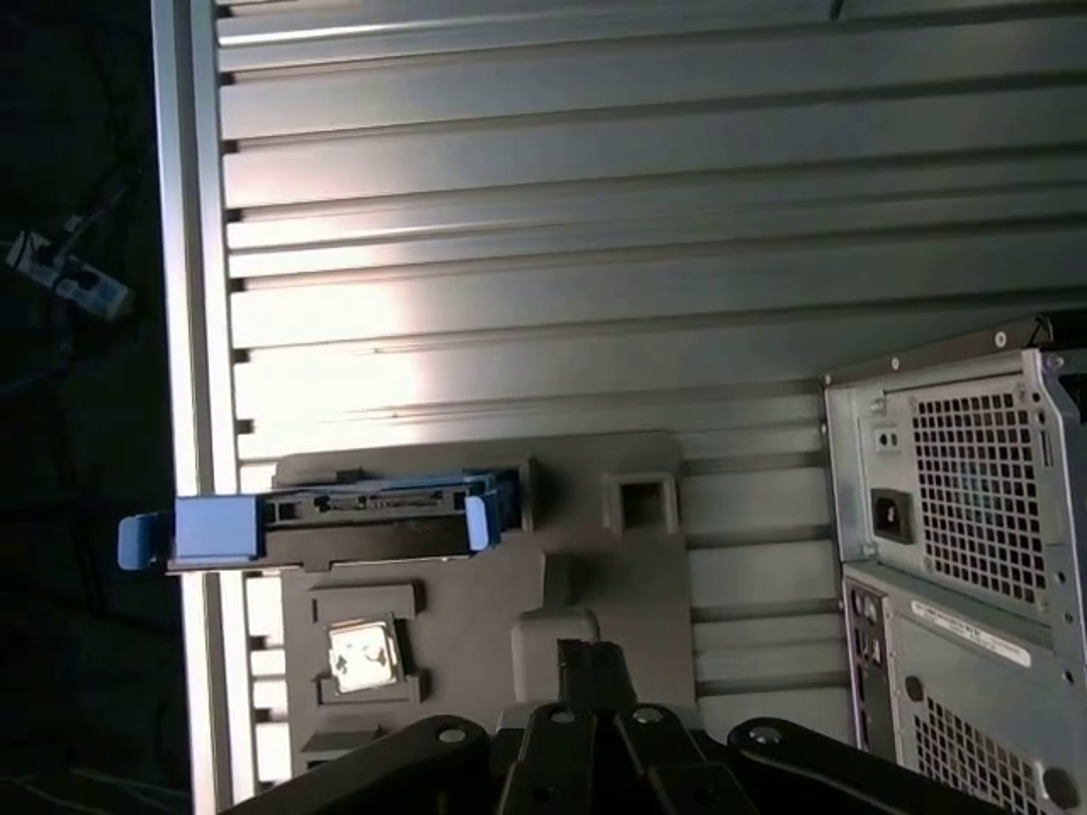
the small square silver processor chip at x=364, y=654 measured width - 3.5 cm.
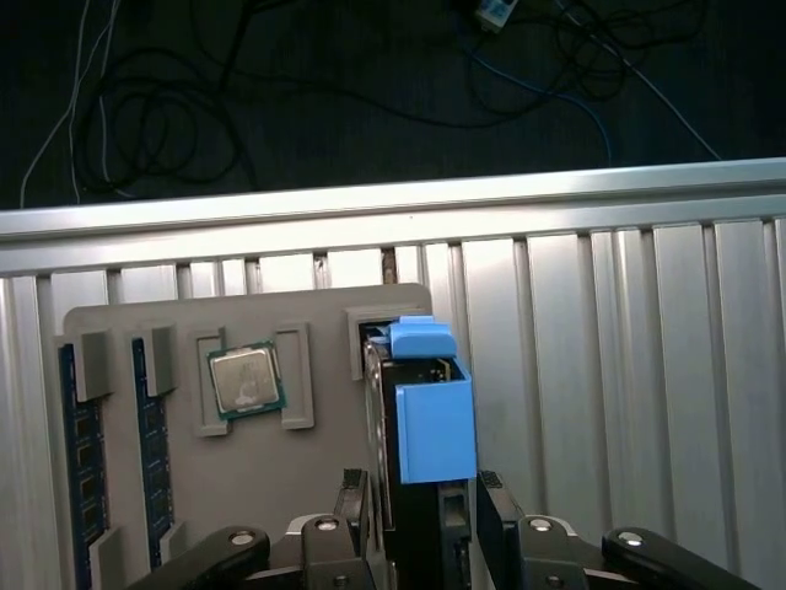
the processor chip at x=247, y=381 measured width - 3.5 cm.
